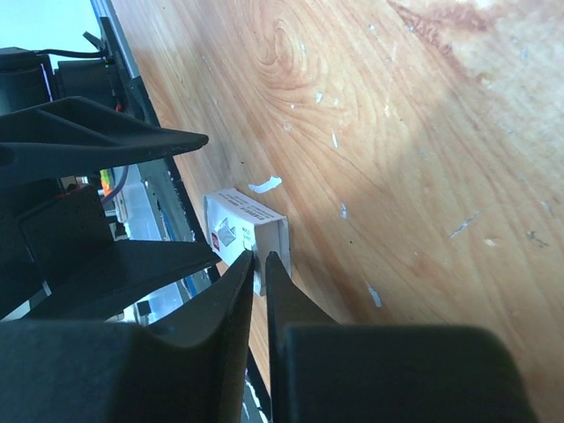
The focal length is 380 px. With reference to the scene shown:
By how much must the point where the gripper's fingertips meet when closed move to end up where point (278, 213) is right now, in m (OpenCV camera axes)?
(0.007, -0.018, 0.004)

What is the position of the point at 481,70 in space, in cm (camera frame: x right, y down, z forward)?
(3.6, -2.5, 6.8)

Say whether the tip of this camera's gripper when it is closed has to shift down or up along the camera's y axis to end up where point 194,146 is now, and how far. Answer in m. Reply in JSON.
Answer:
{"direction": "up", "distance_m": 0.048}

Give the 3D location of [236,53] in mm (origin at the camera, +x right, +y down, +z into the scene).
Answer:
(-19, -66, 158)

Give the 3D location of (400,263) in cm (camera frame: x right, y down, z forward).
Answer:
(3.0, 1.3, 9.8)

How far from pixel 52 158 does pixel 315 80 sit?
0.359ft

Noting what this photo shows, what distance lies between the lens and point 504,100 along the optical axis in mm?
66

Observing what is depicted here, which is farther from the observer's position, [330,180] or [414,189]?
[330,180]

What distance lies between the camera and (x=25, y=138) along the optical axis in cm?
16.8

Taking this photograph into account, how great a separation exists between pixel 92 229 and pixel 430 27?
0.667 feet

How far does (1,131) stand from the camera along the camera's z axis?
158mm

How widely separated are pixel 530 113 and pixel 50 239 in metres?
0.205

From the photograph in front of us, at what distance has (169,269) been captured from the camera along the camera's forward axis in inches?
7.57

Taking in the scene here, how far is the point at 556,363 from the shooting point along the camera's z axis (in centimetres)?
6.8

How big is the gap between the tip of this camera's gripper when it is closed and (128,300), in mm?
81

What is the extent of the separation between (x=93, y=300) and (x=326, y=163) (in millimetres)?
132

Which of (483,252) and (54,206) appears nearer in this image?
(483,252)

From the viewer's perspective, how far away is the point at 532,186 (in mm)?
65

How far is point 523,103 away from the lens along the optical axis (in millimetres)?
63

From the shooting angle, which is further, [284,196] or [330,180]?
[284,196]

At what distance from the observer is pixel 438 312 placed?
0.090 m

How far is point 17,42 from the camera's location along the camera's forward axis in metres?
0.631

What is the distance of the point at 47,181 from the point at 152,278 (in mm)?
75

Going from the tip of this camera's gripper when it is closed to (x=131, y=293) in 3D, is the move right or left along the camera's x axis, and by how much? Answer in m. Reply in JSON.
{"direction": "left", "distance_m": 0.065}

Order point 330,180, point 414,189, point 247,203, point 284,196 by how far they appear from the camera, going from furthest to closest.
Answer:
point 247,203, point 284,196, point 330,180, point 414,189

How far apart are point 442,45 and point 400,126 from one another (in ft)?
0.064

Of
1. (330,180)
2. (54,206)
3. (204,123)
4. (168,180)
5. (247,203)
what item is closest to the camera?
(330,180)
